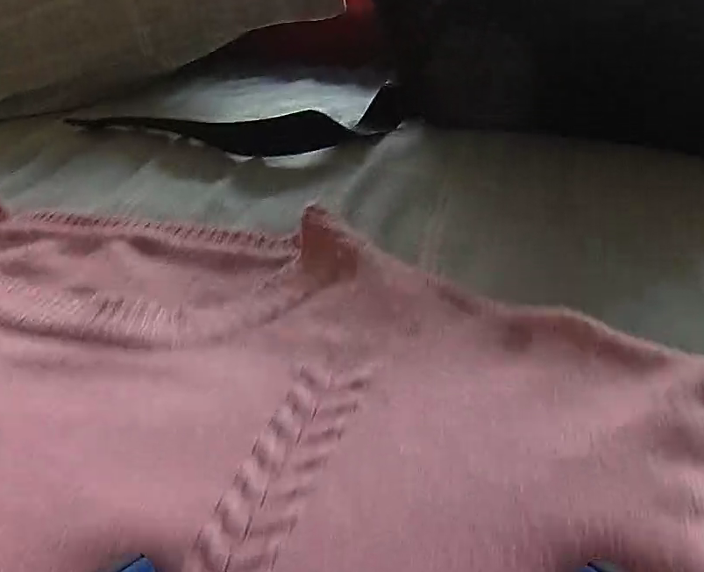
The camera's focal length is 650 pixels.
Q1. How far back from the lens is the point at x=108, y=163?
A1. approx. 37.5 centimeters

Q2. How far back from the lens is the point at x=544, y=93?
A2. approx. 38.4 centimeters

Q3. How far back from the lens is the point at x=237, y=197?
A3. approx. 32.7 centimeters

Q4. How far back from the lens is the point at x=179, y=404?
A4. approx. 18.9 centimeters

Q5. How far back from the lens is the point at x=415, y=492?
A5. approx. 16.0 centimeters

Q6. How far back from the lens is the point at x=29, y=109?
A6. approx. 47.5 centimeters

